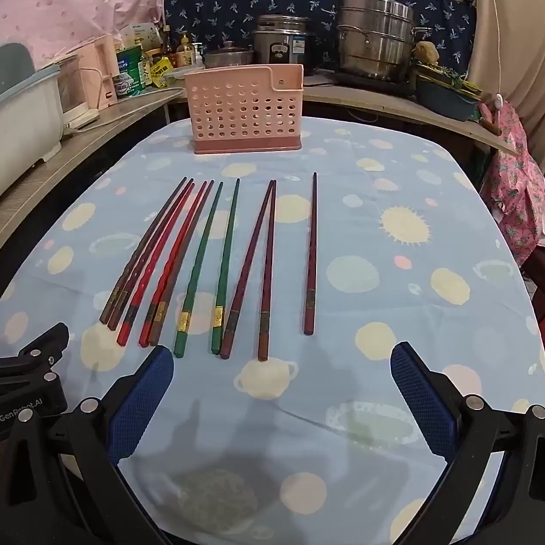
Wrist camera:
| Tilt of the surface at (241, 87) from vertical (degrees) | 0° |
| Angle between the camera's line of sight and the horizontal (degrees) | 50° |
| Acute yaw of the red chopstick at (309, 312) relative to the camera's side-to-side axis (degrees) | 82° |
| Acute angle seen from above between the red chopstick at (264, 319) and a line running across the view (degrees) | 87° |
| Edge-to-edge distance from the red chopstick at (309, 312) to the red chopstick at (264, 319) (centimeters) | 3 cm |
